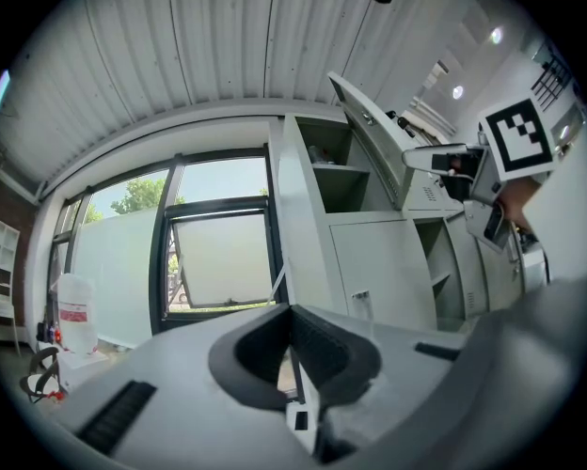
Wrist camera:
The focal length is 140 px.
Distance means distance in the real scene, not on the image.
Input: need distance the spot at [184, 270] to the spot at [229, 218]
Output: roughly 57.3 cm
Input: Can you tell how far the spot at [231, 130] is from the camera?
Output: roughly 104.0 cm
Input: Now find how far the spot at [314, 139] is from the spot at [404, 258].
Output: roughly 55.4 cm
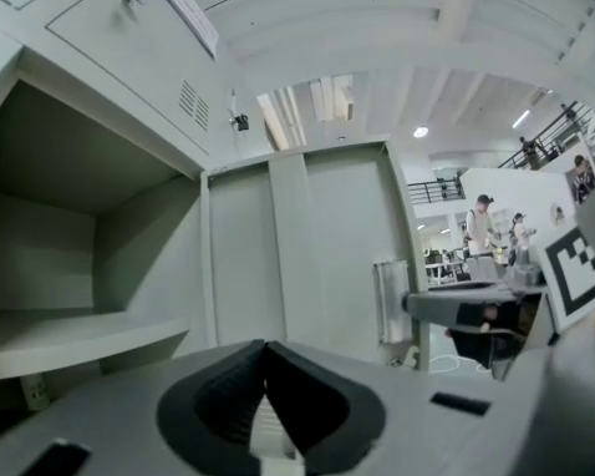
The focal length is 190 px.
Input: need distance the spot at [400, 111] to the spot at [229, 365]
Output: roughly 643.7 cm
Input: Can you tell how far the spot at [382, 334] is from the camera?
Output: roughly 19.2 cm
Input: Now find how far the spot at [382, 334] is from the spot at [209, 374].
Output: roughly 19.5 cm
